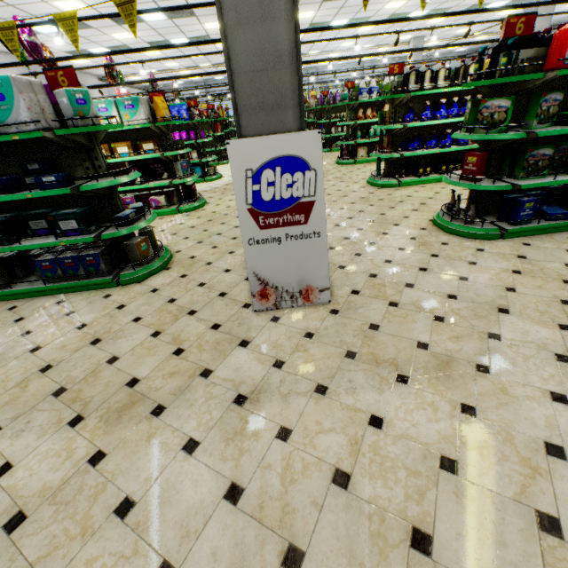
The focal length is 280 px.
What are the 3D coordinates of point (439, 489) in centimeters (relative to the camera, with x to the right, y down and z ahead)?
(85, 112, 154)

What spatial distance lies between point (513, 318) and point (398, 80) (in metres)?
6.42

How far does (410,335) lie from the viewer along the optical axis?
101 inches

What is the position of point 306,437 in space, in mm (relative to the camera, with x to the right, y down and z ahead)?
(149, 1007, 1867)

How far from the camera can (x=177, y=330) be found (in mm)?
2977

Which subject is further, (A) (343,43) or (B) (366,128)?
(A) (343,43)

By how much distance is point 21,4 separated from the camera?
24.9 feet

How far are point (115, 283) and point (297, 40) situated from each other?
3.55m

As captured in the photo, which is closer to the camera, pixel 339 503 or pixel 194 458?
pixel 339 503

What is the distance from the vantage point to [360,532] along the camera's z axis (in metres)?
1.42

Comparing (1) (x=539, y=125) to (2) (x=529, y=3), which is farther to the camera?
(2) (x=529, y=3)

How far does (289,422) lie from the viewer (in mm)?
1971

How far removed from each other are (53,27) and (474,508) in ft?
49.8

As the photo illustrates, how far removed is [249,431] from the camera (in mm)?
1938

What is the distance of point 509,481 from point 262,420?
1460 mm

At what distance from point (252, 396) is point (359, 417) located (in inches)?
31.5

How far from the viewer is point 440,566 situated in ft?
4.24

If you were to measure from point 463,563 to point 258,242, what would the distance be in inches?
99.8

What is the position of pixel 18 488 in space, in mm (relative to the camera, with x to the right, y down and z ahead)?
(-1659, 1277, 1772)

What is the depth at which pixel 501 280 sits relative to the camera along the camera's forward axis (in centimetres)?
315

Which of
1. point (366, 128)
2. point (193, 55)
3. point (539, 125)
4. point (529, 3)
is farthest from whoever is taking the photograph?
point (366, 128)

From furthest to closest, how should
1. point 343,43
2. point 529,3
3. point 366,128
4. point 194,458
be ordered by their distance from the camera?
point 343,43 > point 366,128 > point 529,3 > point 194,458

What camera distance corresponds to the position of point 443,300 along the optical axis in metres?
2.96
